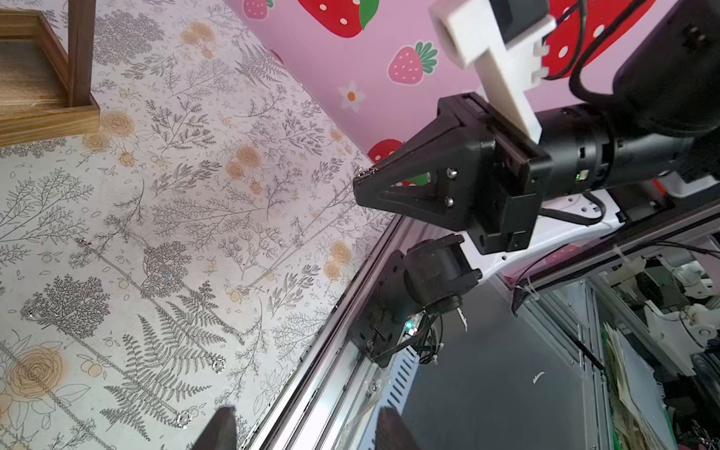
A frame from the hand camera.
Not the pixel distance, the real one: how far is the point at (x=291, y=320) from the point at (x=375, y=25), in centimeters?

Roughly 53.1 cm

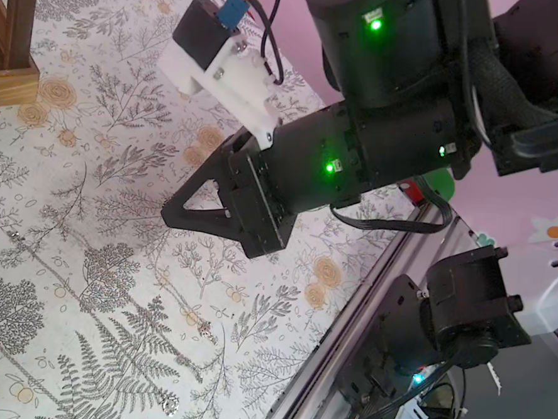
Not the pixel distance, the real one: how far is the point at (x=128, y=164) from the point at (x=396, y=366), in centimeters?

Roughly 34.2 cm

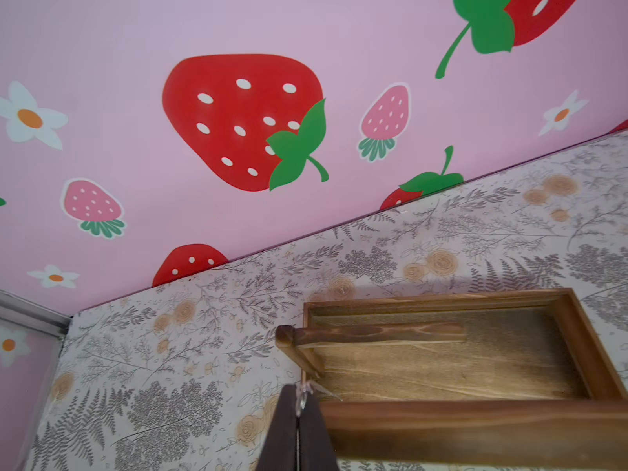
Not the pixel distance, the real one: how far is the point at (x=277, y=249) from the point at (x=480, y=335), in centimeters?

Roughly 29.8 cm

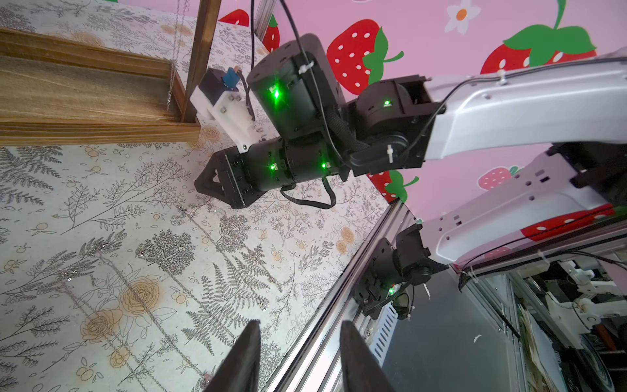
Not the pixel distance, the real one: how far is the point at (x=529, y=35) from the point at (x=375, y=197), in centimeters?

Roughly 43.0 cm

